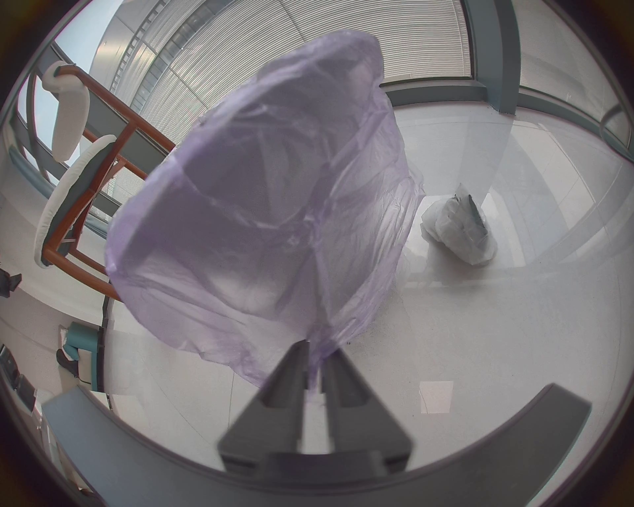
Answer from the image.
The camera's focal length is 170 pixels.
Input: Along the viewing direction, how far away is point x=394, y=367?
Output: 17.4 cm
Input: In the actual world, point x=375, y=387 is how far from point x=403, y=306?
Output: 10.8 cm
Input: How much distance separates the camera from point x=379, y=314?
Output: 21.1 cm
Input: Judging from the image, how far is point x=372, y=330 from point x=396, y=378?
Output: 6.8 cm
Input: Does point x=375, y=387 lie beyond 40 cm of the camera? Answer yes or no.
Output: no
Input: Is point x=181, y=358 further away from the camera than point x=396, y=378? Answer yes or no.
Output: yes
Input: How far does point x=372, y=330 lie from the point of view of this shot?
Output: 20.7 cm
